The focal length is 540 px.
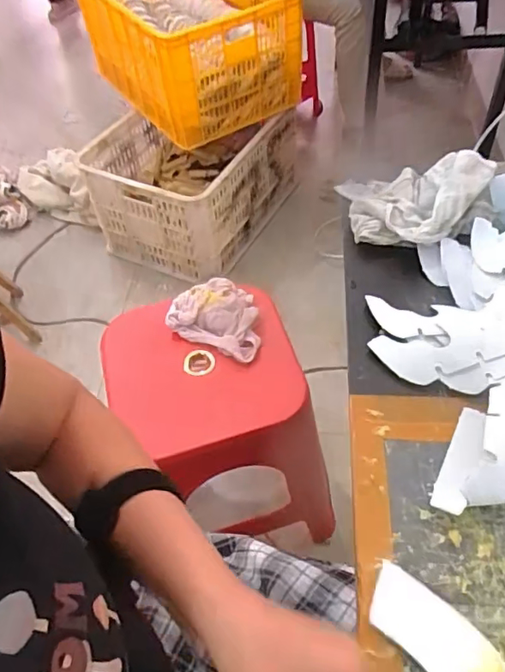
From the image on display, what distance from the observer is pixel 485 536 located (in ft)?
1.262

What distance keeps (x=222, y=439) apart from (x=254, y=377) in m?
0.110

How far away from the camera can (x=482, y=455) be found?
39.4 cm

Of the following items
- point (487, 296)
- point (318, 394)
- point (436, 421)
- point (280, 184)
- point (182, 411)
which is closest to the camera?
point (436, 421)

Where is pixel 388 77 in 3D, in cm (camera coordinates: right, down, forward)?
(60.5, -115.0, 237.0)

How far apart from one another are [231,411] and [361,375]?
0.331 meters

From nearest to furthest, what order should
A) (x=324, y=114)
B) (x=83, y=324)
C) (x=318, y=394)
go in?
(x=318, y=394)
(x=83, y=324)
(x=324, y=114)

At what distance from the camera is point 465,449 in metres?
0.403

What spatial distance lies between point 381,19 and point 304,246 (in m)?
0.664

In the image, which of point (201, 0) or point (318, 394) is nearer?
point (318, 394)

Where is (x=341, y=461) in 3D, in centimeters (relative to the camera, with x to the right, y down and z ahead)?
(20.6, 29.0, 124.5)

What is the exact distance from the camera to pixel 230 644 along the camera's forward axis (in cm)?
30.3

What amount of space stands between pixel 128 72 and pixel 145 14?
18.9 cm

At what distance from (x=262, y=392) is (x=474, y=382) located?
0.393m

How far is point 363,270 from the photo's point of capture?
57.5 centimetres

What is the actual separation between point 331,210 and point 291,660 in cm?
154.7

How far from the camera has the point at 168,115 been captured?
1466mm

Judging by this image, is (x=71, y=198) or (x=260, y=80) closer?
(x=260, y=80)

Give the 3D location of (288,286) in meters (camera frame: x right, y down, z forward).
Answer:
(0.105, -0.145, 1.572)

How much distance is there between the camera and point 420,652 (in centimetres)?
33.4

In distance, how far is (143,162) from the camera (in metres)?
1.784

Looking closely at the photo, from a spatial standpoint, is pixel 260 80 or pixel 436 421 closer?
pixel 436 421

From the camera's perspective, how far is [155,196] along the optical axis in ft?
4.482
